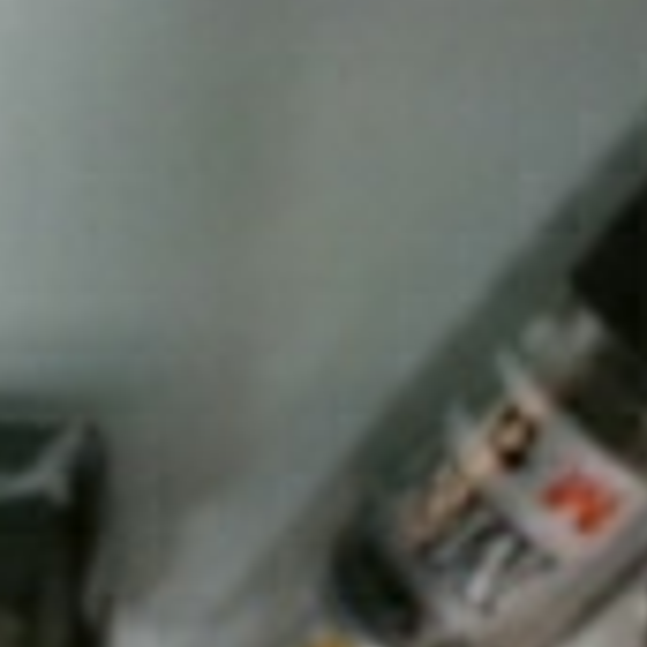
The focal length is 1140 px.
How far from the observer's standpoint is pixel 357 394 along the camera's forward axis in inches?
2.37

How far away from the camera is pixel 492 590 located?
0.05 m

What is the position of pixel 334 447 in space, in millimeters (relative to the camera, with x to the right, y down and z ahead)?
(1, 7, 61)

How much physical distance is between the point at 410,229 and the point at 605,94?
1.1 centimetres

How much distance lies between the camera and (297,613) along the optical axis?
60 millimetres

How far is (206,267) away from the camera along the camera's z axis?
5.8 cm

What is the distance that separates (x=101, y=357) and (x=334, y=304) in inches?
0.49

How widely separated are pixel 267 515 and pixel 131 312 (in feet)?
0.04

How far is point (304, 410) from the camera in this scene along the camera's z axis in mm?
61

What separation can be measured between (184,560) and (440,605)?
1.8cm

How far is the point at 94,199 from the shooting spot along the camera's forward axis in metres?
0.06

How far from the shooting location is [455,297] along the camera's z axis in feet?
0.19

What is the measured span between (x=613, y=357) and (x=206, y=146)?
0.02 metres

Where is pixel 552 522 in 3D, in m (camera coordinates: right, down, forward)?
(0.010, 0.009, 0.049)

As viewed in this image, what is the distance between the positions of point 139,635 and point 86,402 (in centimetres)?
1.5

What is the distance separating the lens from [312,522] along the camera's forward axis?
63 mm

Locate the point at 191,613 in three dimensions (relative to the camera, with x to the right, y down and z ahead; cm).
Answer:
(-0.8, 1.7, 6.5)

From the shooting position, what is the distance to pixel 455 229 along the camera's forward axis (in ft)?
0.19
